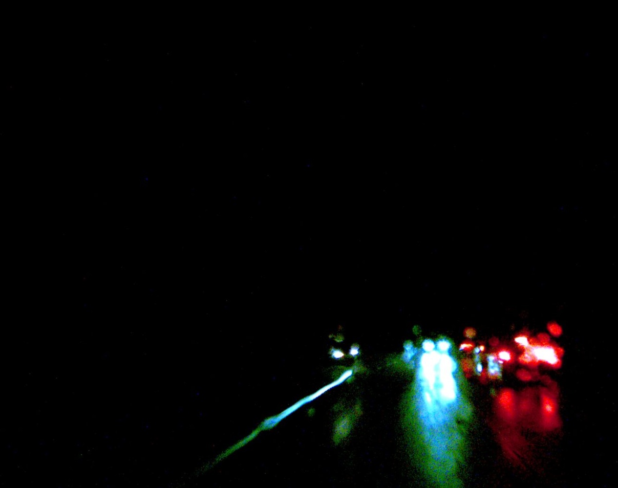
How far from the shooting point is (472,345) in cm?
3198

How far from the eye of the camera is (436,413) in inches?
377

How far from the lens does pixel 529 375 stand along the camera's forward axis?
14.0 metres

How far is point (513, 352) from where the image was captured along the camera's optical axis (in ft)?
47.3

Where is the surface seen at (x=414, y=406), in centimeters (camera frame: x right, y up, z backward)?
(261, -401, -1077)

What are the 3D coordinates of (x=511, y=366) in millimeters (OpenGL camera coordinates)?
(6779, -4046, -14307)

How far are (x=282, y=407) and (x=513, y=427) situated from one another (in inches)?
240

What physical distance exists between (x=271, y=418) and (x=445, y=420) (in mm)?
3827

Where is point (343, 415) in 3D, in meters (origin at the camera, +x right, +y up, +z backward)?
(0.82, -4.07, -10.50)

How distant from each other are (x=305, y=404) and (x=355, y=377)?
31.0 ft

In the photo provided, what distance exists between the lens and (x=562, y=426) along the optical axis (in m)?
7.21

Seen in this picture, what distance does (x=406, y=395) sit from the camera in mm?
12987

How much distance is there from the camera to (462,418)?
8716mm

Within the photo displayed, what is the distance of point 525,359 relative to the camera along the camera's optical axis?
14.2 m

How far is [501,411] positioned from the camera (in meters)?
9.13
